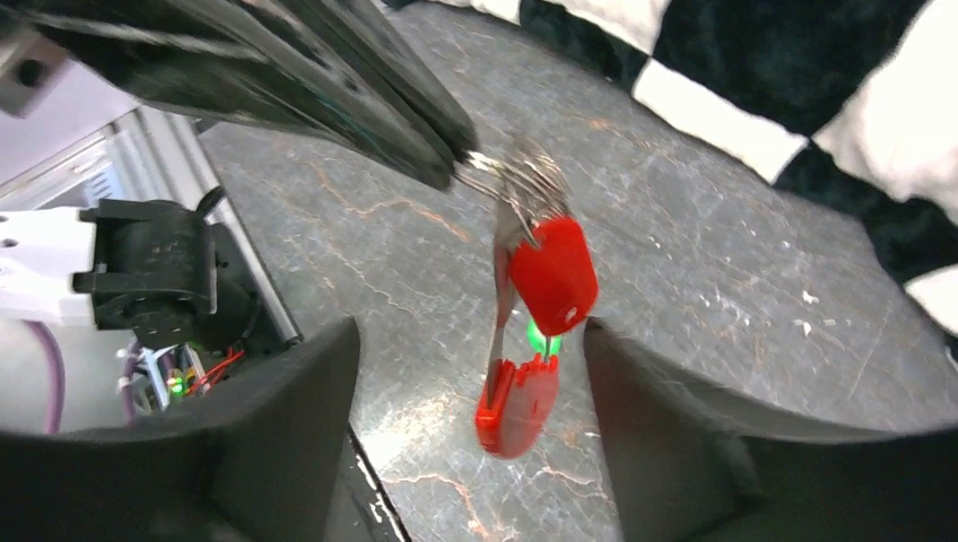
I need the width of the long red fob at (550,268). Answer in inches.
0.8
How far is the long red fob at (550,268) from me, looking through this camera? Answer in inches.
4.5
